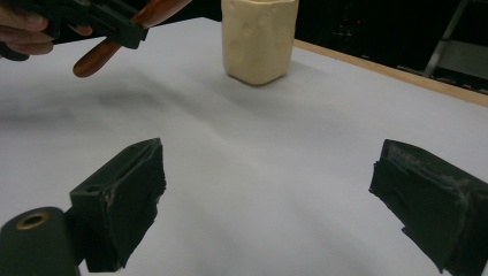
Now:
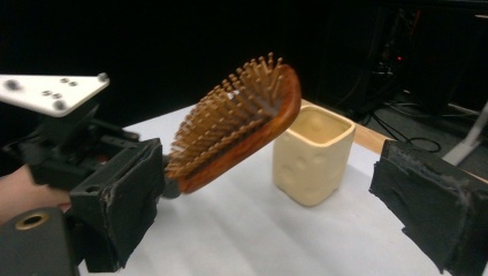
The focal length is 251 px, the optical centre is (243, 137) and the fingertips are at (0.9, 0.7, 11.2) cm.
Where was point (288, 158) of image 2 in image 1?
[235, 30]
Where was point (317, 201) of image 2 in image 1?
[266, 80]
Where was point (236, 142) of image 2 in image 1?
out of view
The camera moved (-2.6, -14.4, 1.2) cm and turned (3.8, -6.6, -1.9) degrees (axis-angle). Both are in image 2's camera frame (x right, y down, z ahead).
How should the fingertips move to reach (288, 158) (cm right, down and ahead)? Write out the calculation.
In image 1: (235, 30)
Lens distortion: small
With the camera's turn undone = (235, 30) rotated by (-3.8, 6.6, 1.9) degrees = (267, 49)
Parallax in y = 49 - 158 = -109 px
Pixels from centre = 49 - 137 = -88 px
Depth = (focal length × move down - pixels from centre × move ahead) / parallax = (251 × (-14.4) - (-88) × 1.2) / (-109) = (-3614.4 - (-105.6)) / (-109) = -3508.8 / (-109) = 32.2 cm
Right of the camera = (x - centre x) × depth / focal length = (288 - 243) × 32.2 / 251 = 5.8 cm
Down from the camera = (y - centre y) × depth / focal length = (158 - 137) × 32.2 / 251 = 2.7 cm
From the fingertips = (right, down, depth) - fingertips = (5.8, 2.7, 32.2) - (0.9, 0.7, 11.2) = (4.9, 2.0, 21.0) cm
Is that point where the fingertips would close? no
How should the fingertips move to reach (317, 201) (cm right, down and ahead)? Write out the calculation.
In image 1: (266, 80)
Lens distortion: small
With the camera's turn undone = (266, 80) rotated by (-3.8, 6.6, 1.9) degrees = (297, 98)
Parallax in y = 98 - 201 = -103 px
Pixels from centre = 98 - 137 = -39 px
Depth = (focal length × move down - pixels from centre × move ahead) / parallax = (251 × (-14.4) - (-39) × 1.2) / (-103) = (-3614.4 - (-46.8)) / (-103) = -3567.6 / (-103) = 34.6 cm
Right of the camera = (x - centre x) × depth / focal length = (317 - 243) × 34.6 / 251 = 10.2 cm
Down from the camera = (y - centre y) × depth / focal length = (201 - 137) × 34.6 / 251 = 8.8 cm
From the fingertips = (right, down, depth) - fingertips = (10.2, 8.8, 34.6) - (0.9, 0.7, 11.2) = (9.3, 8.1, 23.4) cm
Is that point where the fingertips would close? no
